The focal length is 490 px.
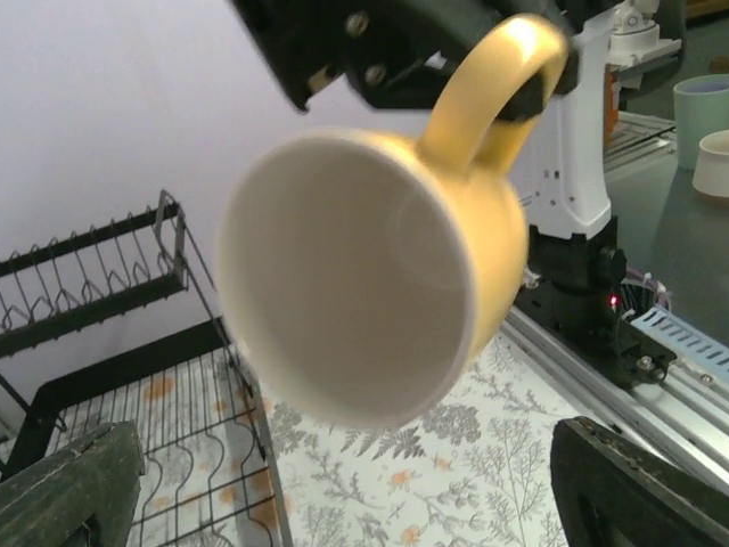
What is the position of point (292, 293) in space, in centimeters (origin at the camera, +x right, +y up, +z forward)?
(-2.5, -0.7, 16.7)

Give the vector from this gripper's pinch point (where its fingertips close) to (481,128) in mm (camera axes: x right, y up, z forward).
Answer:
(30, 67, 16)

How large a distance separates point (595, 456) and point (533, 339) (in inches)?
21.44

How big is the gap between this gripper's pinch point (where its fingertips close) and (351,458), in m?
0.45

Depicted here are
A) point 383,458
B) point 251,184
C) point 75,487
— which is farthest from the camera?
point 383,458

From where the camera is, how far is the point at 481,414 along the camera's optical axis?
524 millimetres

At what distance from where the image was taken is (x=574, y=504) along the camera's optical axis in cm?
8.8

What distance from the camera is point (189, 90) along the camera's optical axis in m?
0.62

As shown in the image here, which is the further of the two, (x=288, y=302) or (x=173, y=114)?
(x=173, y=114)

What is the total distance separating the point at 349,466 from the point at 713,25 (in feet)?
15.96

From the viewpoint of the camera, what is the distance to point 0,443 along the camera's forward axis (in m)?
0.67

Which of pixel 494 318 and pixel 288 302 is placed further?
pixel 288 302

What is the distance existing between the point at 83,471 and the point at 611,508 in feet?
0.27

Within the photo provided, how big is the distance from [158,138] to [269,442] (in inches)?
16.10

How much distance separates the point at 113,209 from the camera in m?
0.64

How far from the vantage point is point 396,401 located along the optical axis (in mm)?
141

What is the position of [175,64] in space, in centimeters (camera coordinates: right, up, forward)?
(-23.7, 26.2, 60.1)

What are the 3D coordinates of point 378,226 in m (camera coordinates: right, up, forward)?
(0.005, 0.017, 0.178)

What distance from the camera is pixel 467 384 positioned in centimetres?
56.3

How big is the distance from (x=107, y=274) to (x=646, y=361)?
0.66 meters

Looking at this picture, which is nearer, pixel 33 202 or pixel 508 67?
pixel 508 67

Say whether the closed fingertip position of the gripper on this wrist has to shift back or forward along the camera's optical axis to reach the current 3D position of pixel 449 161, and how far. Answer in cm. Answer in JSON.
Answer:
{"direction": "forward", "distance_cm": 2.1}

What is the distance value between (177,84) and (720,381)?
2.249 feet

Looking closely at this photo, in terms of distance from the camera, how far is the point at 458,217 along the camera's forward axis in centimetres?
10.9

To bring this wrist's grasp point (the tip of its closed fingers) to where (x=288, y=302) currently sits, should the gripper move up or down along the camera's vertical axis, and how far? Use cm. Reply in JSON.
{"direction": "up", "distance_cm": 2.4}

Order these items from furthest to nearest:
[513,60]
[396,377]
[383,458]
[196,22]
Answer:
1. [196,22]
2. [383,458]
3. [396,377]
4. [513,60]

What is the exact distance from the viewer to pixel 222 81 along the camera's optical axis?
63.0cm
